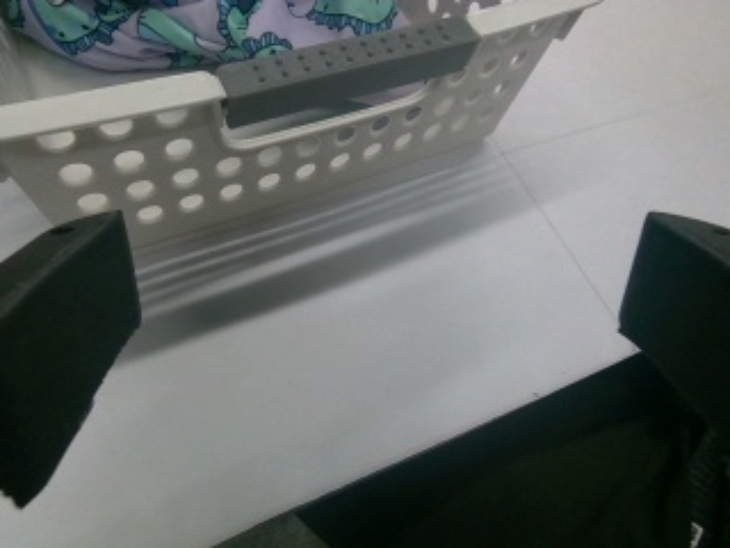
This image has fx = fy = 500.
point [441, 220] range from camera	8.6 inches
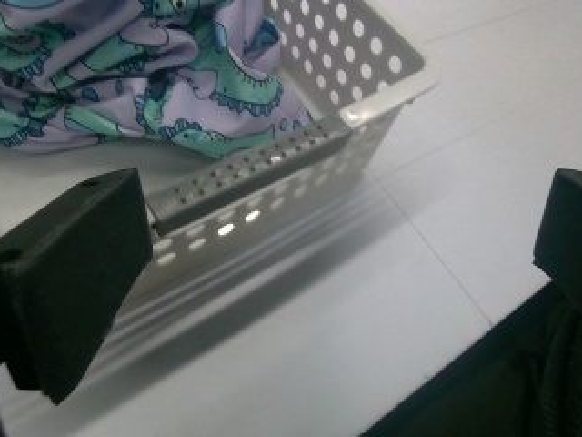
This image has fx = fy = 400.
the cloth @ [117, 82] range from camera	7.9 inches
